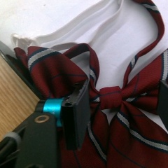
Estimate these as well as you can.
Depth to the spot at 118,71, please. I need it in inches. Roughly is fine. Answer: 5 in
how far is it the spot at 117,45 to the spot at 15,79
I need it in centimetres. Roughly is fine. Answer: 8 cm
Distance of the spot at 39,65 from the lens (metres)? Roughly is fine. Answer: 0.10 m
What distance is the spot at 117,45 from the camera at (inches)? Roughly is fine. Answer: 5 in
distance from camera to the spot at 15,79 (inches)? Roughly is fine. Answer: 5 in
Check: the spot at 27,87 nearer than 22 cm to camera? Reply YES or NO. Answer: YES
